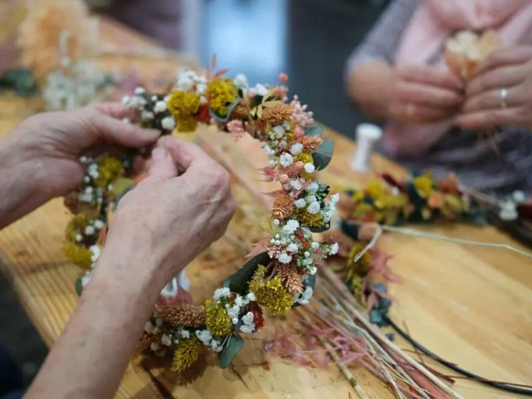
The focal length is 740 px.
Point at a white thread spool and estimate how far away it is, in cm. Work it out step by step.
Position in the image: (365, 145)
Edge pixels: (358, 171), (370, 124)
Apparent size = sqrt((370 - 358)^2 + (171 - 124)^2) = 49 px
Real size ≈ 5.6 cm
Distance = focal length * real size / apparent size = 740 * 5.6 / 49 = 84.6 cm
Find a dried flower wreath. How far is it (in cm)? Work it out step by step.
Position in the image: (269, 257)
Edge pixels: (184, 368), (240, 76)
Apparent size = sqrt((240 - 184)^2 + (368 - 76)^2) = 297 px
Real size ≈ 22.8 cm
Distance = focal length * real size / apparent size = 740 * 22.8 / 297 = 56.8 cm
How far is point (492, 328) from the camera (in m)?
0.63
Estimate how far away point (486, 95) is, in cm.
71.6
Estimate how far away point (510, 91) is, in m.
0.70
